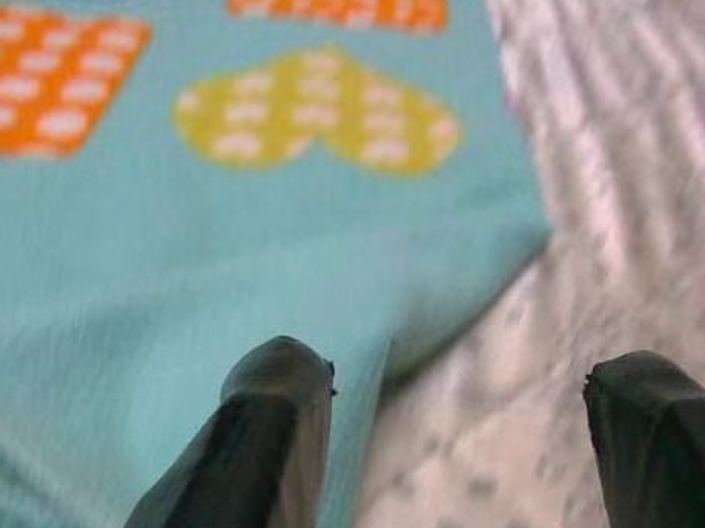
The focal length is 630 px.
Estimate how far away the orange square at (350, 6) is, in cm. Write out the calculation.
Actual span ~ 14.0 cm
Opposite edges: (229, 6), (447, 6)
Apparent span = 447 - 229 = 218 px
Distance from the camera = focal length * actual span / apparent span = 630 * 14.0 / 218 = 40.5 cm
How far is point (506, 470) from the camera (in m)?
0.175
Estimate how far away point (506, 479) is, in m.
0.173
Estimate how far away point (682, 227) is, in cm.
27.3
